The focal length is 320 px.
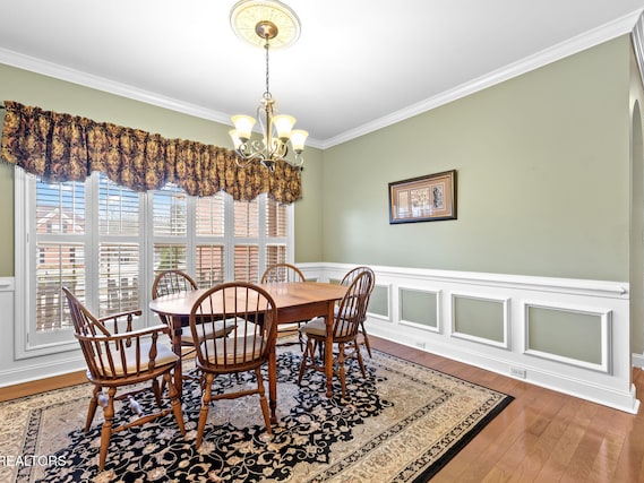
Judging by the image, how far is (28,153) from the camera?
2.70 meters

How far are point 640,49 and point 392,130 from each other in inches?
85.7

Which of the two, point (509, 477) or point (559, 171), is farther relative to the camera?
point (559, 171)

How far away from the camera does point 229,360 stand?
1.94 m

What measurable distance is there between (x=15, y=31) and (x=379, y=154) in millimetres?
3487

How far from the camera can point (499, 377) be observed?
9.12ft

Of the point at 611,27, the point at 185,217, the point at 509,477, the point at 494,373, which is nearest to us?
the point at 509,477

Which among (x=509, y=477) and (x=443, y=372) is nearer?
(x=509, y=477)

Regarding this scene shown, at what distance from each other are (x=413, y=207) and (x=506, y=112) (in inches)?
49.9

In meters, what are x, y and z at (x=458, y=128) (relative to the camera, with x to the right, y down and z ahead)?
(1.40, -1.15, 3.23)

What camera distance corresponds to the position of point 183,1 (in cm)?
207

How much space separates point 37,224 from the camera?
9.29 feet

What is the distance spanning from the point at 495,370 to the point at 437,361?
507 millimetres

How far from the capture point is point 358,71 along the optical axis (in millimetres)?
2925

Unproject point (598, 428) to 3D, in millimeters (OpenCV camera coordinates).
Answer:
(1765, 1193, 2012)

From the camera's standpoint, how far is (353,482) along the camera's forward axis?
159 centimetres

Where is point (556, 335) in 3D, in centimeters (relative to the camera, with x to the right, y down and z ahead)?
(191, 76, 257)

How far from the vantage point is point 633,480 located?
1573 mm

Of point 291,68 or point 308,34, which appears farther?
point 291,68

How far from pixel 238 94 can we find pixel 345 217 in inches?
82.6

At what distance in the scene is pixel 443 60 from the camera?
273cm

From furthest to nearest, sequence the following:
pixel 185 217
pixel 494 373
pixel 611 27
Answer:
pixel 185 217 > pixel 494 373 > pixel 611 27

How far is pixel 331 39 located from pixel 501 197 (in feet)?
6.61
